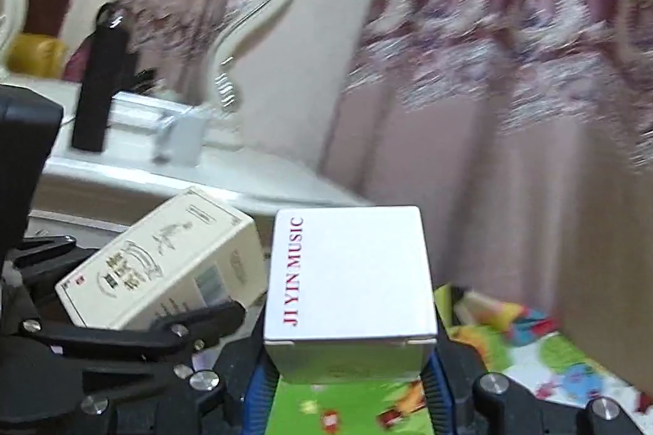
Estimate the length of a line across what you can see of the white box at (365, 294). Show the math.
Real size ≈ 3.9 cm
Edges: (266, 297), (432, 293)
Apparent size = √((432 − 266)² + (297 − 293)²) = 166 px
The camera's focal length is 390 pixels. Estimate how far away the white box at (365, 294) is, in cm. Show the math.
Distance = focal length × real size / apparent size = 390 × 3.9 / 166 = 9.2 cm
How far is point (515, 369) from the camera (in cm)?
63.1
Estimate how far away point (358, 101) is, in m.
1.02
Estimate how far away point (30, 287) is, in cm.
12.3
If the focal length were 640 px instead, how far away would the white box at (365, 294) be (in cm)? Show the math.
Distance = focal length × real size / apparent size = 640 × 3.9 / 166 = 15.0 cm
